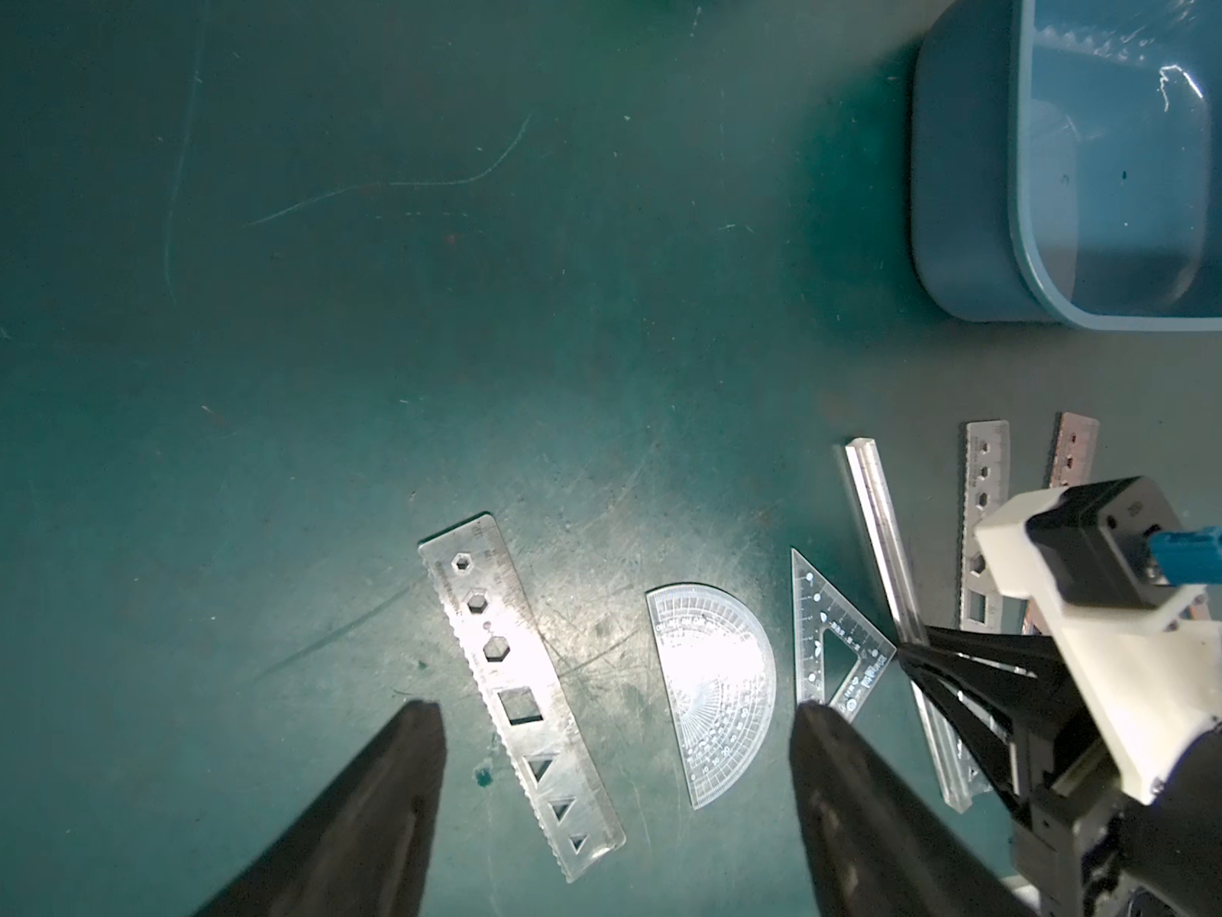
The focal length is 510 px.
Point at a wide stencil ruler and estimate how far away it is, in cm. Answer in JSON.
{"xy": [471, 568], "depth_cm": 20.8}
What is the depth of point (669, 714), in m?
0.241
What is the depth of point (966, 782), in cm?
30.0
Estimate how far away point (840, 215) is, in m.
0.247
